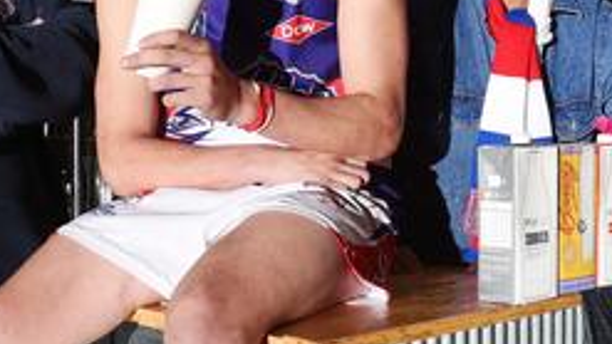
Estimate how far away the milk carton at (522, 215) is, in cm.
125.4
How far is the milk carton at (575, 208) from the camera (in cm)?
134.3
